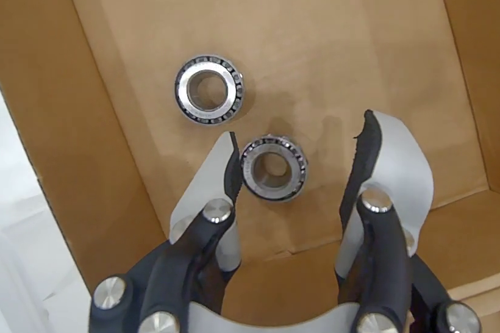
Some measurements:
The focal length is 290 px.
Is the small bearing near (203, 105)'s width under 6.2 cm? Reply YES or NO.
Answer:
YES.
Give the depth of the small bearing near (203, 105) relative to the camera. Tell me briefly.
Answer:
Around 16.3 cm.
